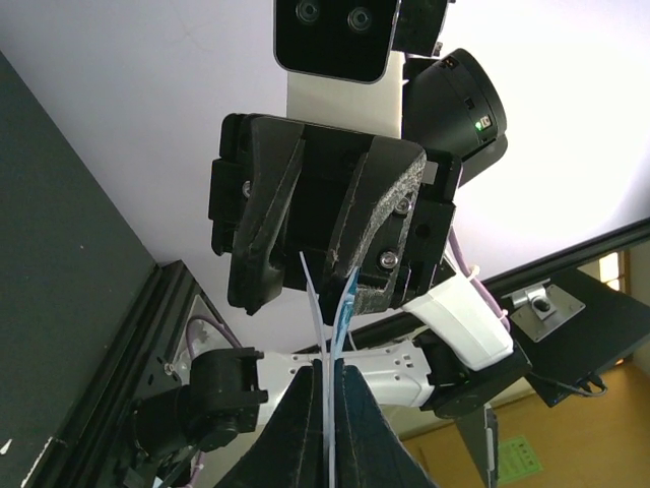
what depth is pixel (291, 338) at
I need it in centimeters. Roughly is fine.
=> About 78cm
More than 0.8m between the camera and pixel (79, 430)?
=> No
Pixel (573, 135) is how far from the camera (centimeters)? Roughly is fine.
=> About 65cm
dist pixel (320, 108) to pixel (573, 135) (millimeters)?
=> About 651mm
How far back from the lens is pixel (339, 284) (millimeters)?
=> About 100mm
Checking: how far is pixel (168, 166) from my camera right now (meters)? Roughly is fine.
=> About 0.62m
